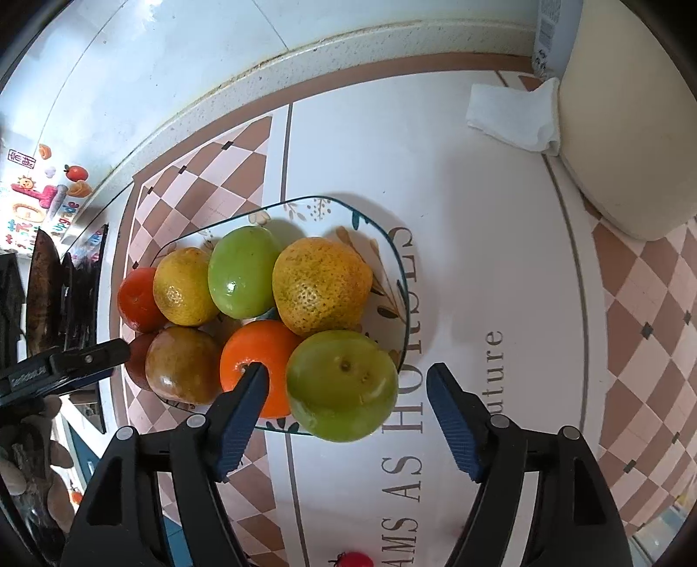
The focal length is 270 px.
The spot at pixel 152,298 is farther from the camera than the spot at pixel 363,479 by 3.0 cm.
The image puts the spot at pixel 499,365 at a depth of 14.9 cm.
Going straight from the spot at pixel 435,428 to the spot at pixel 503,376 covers 5.6 cm.
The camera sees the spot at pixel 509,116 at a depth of 15.2 cm.
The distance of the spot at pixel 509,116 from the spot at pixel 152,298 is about 34.1 cm.
